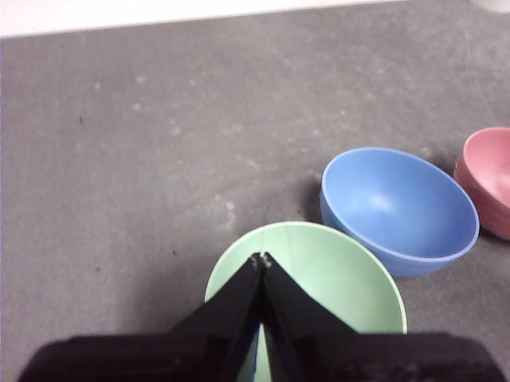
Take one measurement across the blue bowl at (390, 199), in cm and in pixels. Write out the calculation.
Physical span ≈ 14.5 cm
Opposite edges: (333, 159), (461, 255)
Span in the image = √((461 − 333)² + (255 − 159)²) = 160 px
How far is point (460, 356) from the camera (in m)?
0.05
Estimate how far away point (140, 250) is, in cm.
37.5
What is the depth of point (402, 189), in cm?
40.8
